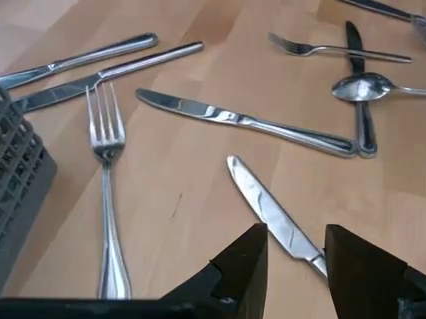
Prompt: For alignment with the fork at pixel <109, 190>, is a left correction of the hand required?
Response: yes

Prompt: Please say distance from gripper finger tip until the knife at pixel <273, 214>. Use a full sentence.
Response: From the fingertips, the distance to the knife at pixel <273, 214> comes to 146 mm.

Prompt: I want to know how far the fork at pixel <109, 190> is from the camera. Use a full sentence.
Response: Along the camera's viewing axis, the fork at pixel <109, 190> is 255 mm out.

